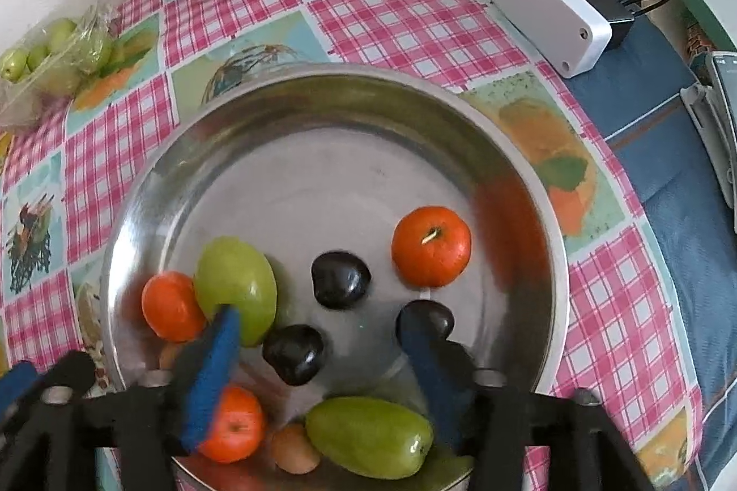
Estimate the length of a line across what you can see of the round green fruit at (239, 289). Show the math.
Physical size ≈ 4.5 cm
Edge pixels: (199, 257), (275, 318)
Size in the image = √((275 - 199)² + (318 - 257)²) = 97 px
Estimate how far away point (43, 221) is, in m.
0.23
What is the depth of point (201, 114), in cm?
17.8
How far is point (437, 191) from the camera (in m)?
0.17
